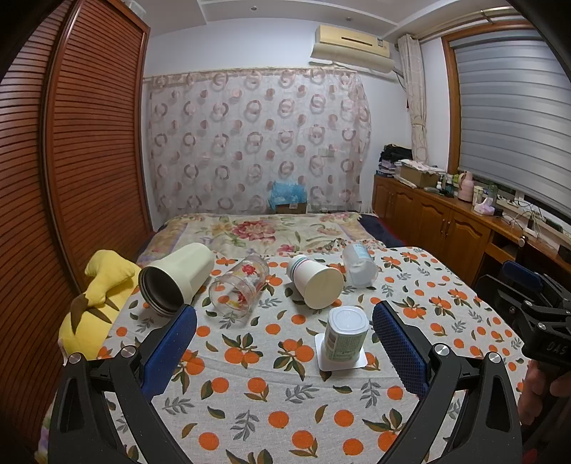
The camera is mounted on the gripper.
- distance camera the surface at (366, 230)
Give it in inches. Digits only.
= 53.2
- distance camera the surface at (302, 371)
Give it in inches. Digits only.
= 9.1
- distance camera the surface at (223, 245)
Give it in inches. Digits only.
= 44.2
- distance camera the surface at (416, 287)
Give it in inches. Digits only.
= 14.5
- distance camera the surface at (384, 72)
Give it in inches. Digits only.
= 67.8
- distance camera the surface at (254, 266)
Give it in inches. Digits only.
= 13.7
